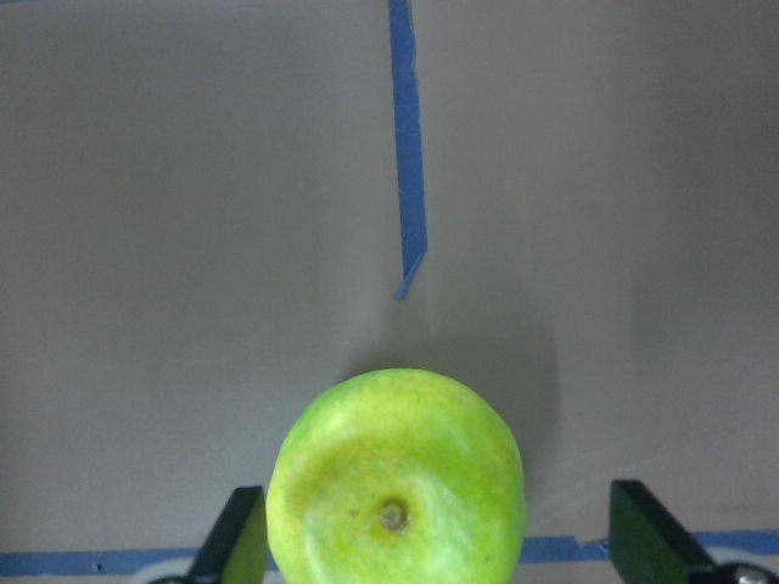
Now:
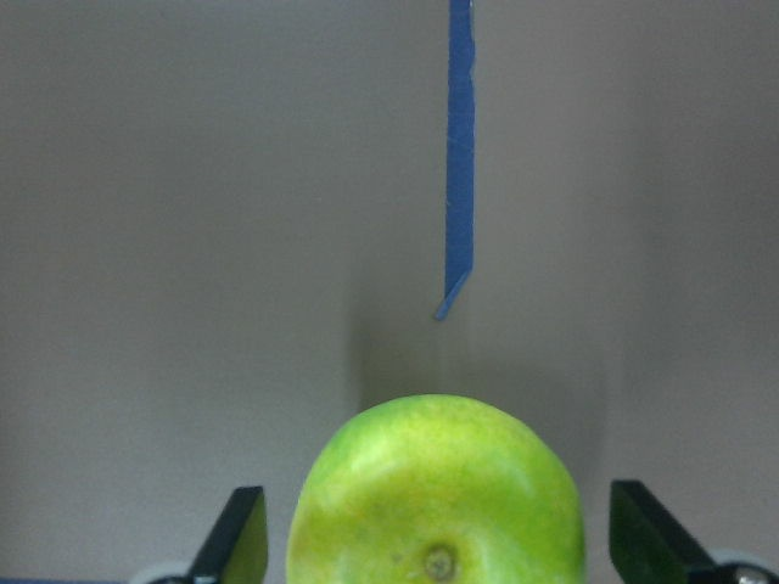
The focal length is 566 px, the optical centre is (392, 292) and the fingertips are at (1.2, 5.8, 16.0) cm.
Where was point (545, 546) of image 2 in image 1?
[479, 495]
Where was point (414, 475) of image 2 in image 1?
[362, 441]
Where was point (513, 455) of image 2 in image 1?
[449, 418]
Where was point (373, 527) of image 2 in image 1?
[331, 488]
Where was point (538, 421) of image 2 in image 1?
[498, 385]
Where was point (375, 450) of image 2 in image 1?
[330, 423]
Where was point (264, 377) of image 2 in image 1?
[248, 363]
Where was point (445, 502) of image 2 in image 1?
[391, 463]
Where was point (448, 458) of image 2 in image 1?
[392, 424]
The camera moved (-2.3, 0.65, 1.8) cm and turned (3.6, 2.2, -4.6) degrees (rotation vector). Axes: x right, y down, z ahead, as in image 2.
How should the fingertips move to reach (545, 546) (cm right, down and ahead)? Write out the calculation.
Match in image 1: (479, 495)
Lens distortion: small
With the camera's turn undone = (479, 495) rotated by (-3.6, -2.2, 4.6) degrees = (441, 541)
Parallax in x = 441 - 545 = -104 px
Pixels from centre = 441 - 392 = 49 px
Depth = (focal length × move right - pixels from centre × move ahead) / parallax = (566 × (-2.3) - 49 × 1.8) / (-104) = (-1301.8 - 88.2) / (-104) = -1390 / (-104) = 13.4 cm
Right of the camera = (x - centre x) × depth / focal length = (545 - 392) × 13.4 / 566 = 3.6 cm
Down from the camera = (y - centre y) × depth / focal length = (546 - 292) × 13.4 / 566 = 6.0 cm
Offset = (right, down, depth) - fingertips = (3.6, 6.0, 13.4) - (1.2, 5.8, 16.0) = (2.4, 0.2, -2.6) cm
Between the fingers? maybe
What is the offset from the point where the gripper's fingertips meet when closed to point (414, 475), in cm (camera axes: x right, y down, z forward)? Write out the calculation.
Match in image 1: (362, 441)
Lens distortion: small
With the camera's turn undone = (362, 441) rotated by (-3.6, -2.2, 4.6) degrees = (326, 476)
Parallax in x = 326 - 414 = -88 px
Pixels from centre = 326 - 392 = -66 px
Depth = (focal length × move right - pixels from centre × move ahead) / parallax = (566 × (-2.3) - (-66) × 1.8) / (-88) = (-1301.8 - (-118.8)) / (-88) = -1183 / (-88) = 13.4 cm
Right of the camera = (x - centre x) × depth / focal length = (414 - 392) × 13.4 / 566 = 0.5 cm
Down from the camera = (y - centre y) × depth / focal length = (475 - 292) × 13.4 / 566 = 4.3 cm
Offset = (right, down, depth) - fingertips = (0.5, 4.3, 13.4) - (1.2, 5.8, 16.0) = (-0.7, -1.5, -2.6) cm
Between the fingers? maybe
